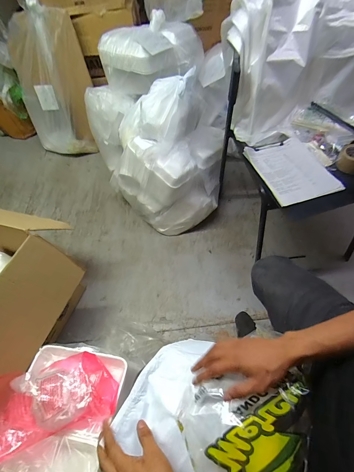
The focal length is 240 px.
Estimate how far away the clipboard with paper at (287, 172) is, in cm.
81.8
